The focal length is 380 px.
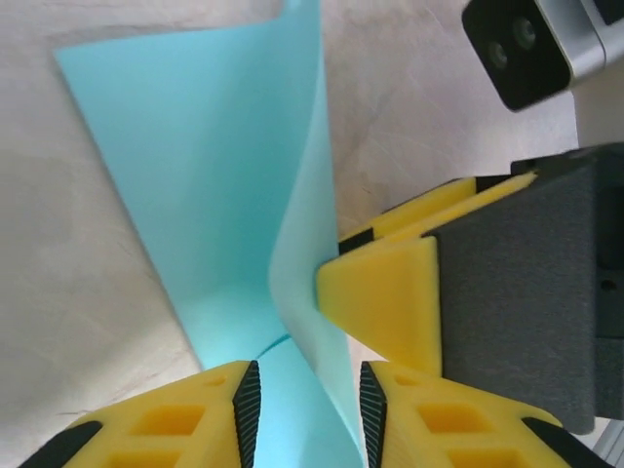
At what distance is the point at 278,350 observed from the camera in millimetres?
132

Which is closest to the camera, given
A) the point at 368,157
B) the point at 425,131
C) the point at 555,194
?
the point at 555,194

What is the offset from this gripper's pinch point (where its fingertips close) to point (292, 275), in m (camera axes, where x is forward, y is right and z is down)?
(0.016, -0.005, -0.024)

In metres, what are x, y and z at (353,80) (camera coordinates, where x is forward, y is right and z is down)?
(0.147, 0.018, -0.060)

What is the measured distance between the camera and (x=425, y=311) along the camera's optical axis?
0.279 feet

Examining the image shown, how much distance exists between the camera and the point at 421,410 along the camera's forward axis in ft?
0.220

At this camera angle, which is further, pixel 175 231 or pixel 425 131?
pixel 425 131

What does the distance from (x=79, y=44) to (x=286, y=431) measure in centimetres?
13.4

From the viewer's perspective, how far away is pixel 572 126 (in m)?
0.288

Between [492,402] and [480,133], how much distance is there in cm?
17.4

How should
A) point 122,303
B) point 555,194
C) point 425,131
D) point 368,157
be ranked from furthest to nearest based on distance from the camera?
1. point 425,131
2. point 368,157
3. point 122,303
4. point 555,194

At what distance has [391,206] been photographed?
16.5cm

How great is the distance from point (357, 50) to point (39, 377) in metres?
0.146

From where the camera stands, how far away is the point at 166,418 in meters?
0.069

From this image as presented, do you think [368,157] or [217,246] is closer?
[217,246]

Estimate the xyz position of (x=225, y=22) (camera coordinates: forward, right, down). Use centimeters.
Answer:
(11.4, -2.4, -6.4)

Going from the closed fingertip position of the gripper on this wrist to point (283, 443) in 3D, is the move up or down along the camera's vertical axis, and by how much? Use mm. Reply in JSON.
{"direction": "down", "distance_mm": 39}

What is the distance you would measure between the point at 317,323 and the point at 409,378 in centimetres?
4.1

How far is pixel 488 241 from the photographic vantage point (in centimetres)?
8.1

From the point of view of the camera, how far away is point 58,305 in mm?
93

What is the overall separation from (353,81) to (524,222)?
9.2 centimetres

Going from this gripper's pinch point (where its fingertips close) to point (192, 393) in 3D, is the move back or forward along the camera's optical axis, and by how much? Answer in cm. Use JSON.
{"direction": "back", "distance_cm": 2.1}

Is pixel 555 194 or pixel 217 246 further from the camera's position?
pixel 217 246

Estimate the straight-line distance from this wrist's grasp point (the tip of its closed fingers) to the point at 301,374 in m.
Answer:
0.049

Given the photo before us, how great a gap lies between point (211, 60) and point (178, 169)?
0.034 m

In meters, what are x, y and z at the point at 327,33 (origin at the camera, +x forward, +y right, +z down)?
(0.138, 0.007, -0.073)

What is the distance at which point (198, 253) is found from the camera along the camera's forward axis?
11.3 cm
